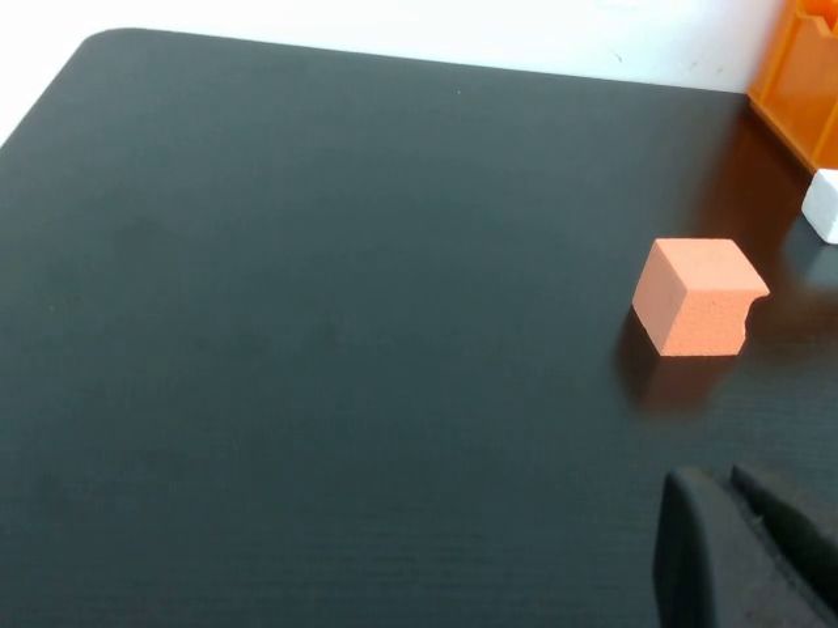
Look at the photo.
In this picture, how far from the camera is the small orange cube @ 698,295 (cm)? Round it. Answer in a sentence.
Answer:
From the lens, the small orange cube @ 698,295 is about 33 cm away.
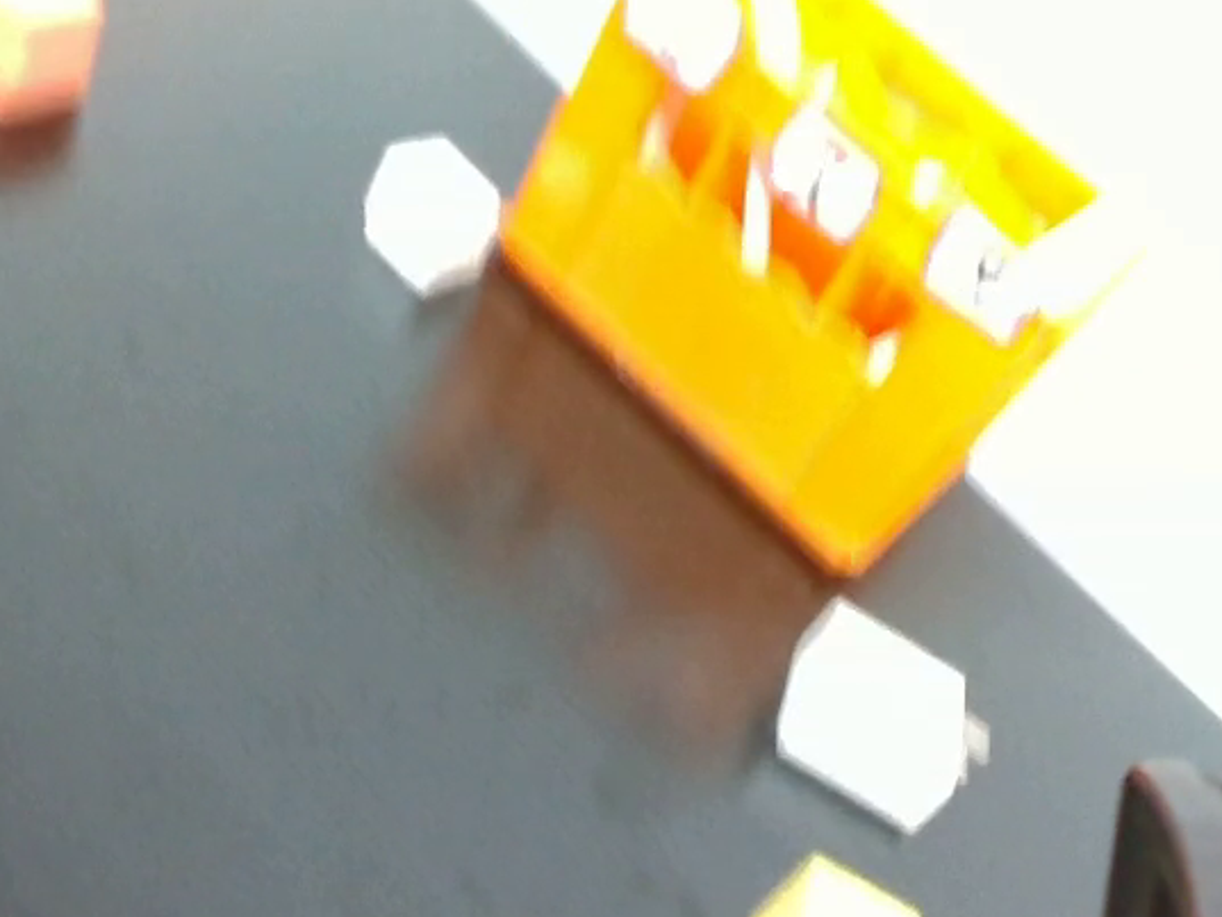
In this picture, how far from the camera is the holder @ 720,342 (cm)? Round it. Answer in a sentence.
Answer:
From the lens, the holder @ 720,342 is about 53 cm away.
